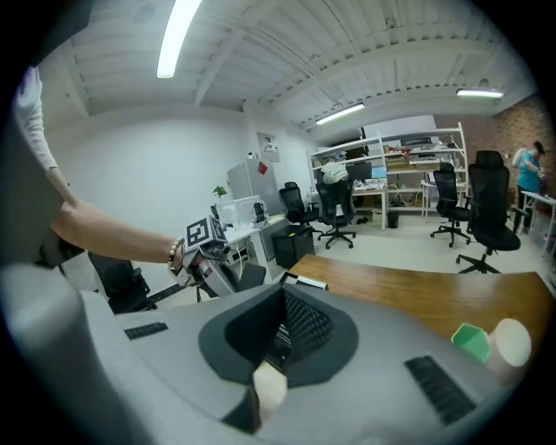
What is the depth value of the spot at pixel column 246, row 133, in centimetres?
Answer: 203.3 cm
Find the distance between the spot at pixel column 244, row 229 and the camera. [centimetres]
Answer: 106.7 cm
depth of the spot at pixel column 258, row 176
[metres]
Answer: 1.676 m
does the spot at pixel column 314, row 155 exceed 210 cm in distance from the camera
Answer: yes
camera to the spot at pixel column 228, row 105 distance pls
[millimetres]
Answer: 1780 mm
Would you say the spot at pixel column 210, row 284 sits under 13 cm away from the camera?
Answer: no
